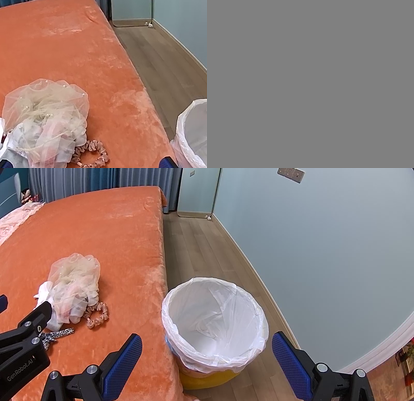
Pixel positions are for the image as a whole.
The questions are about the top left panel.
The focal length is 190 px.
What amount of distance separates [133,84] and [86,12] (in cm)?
67.9

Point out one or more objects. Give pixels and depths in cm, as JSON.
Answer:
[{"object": "pink spotted scrunchie", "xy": [93, 156], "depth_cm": 35.2}, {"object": "orange plush bed cover", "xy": [37, 52], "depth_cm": 68.5}]

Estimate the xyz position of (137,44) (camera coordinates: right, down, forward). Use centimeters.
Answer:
(32.2, -37.5, 177.6)

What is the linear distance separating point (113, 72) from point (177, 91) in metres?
0.829

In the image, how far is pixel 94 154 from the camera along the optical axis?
0.356 meters

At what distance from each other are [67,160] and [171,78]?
1.207 m

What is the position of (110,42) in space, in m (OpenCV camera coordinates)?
(0.030, -0.161, 0.731)

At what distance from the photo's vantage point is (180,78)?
136.6 centimetres

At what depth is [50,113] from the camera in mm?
356

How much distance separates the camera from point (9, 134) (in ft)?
1.142

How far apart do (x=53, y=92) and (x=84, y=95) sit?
0.065m

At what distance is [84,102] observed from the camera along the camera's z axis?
376mm

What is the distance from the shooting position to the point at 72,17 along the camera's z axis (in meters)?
0.974

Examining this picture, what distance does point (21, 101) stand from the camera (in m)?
0.366

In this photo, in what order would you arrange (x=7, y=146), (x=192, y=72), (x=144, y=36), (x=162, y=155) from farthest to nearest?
(x=144, y=36) → (x=192, y=72) → (x=162, y=155) → (x=7, y=146)

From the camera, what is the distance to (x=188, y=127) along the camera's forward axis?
1.436 feet

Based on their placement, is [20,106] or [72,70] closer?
[20,106]

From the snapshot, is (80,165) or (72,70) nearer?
(80,165)
